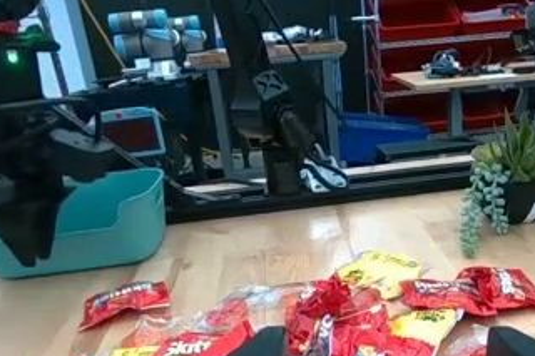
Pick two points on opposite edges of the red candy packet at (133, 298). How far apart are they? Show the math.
True size: about 7.7 cm
Edges: (83, 312), (167, 289)
Size in the image = sqrt((167 - 83)^2 + (312 - 289)^2) = 87 px
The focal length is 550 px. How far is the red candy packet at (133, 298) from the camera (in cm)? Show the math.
Depth = focal length * true size / size in the image = 550 * 7.7 / 87 = 48.7 cm
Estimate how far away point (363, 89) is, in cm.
308.8
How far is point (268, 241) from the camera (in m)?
0.646
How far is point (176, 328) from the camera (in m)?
0.461
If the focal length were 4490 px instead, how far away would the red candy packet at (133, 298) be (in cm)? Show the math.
Depth = focal length * true size / size in the image = 4490 * 7.7 / 87 = 397.4 cm
